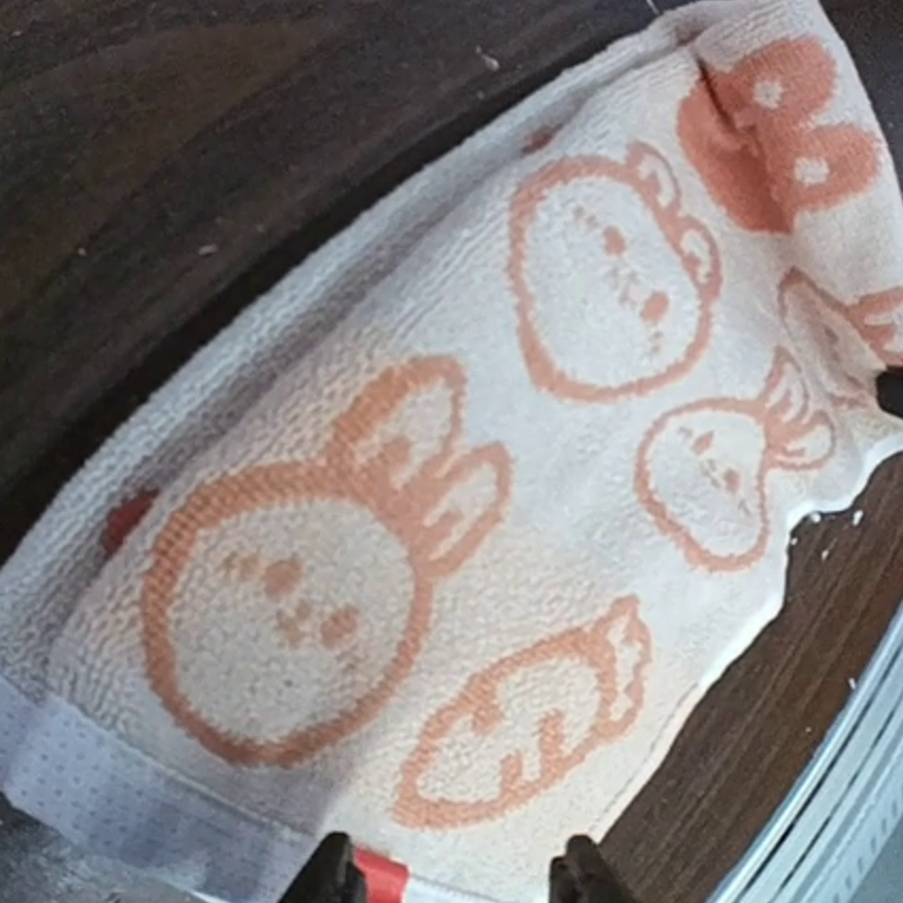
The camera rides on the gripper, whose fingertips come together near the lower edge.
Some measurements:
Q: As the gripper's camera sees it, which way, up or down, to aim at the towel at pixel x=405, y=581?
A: up
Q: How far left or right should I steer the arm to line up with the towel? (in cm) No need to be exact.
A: left 1
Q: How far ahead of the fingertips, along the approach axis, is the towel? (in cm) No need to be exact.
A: 4
